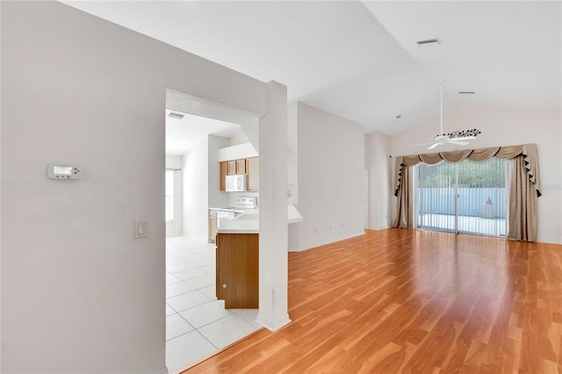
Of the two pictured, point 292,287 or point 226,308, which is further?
point 292,287

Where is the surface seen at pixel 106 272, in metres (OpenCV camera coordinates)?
(-1.10, 0.54, 1.57)

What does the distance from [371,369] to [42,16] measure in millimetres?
3101

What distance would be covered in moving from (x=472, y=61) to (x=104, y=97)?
514 cm

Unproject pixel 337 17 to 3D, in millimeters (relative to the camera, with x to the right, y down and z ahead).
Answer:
(693, -2068, 3061)

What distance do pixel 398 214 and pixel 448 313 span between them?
20.1ft

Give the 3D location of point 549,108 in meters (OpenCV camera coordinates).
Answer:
(6.50, -1.90, 6.06)

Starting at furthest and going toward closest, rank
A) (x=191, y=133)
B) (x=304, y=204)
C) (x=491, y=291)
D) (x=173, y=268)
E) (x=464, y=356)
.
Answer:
1. (x=191, y=133)
2. (x=304, y=204)
3. (x=173, y=268)
4. (x=491, y=291)
5. (x=464, y=356)

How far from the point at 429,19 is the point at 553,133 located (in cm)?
565

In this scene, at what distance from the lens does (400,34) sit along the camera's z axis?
354 cm

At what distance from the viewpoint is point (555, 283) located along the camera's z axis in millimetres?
3609

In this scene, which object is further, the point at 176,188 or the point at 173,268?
the point at 176,188

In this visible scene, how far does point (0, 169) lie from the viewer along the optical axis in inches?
49.1

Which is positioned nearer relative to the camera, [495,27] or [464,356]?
[464,356]

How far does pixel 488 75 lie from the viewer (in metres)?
4.57

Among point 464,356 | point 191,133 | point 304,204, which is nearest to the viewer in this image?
point 464,356

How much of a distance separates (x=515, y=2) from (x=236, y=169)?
5.51 metres

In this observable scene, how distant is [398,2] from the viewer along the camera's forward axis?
111 inches

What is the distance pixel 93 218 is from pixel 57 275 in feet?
1.15

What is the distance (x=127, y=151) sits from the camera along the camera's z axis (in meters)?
1.66

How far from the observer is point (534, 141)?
6254 mm

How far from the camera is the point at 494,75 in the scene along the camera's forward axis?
4477 millimetres

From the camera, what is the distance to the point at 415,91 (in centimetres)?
579
